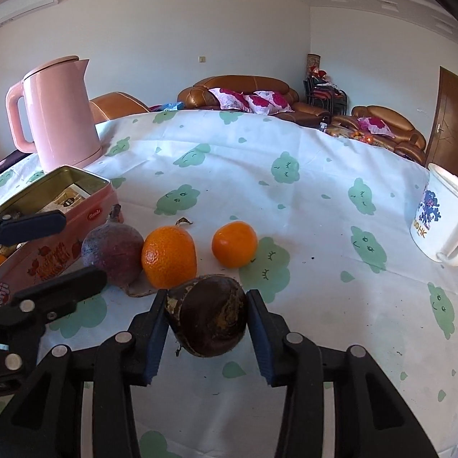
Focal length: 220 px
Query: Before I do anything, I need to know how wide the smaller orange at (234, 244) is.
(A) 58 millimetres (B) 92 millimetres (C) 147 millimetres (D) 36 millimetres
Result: D
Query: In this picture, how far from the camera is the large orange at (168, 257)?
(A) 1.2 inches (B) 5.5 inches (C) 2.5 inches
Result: B
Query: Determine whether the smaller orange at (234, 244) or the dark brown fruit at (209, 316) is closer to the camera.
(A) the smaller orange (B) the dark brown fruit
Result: B
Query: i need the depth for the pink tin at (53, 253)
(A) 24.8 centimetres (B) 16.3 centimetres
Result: B
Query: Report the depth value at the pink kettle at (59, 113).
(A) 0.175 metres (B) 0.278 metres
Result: B
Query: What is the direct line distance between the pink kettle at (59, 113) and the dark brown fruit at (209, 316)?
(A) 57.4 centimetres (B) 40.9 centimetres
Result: B
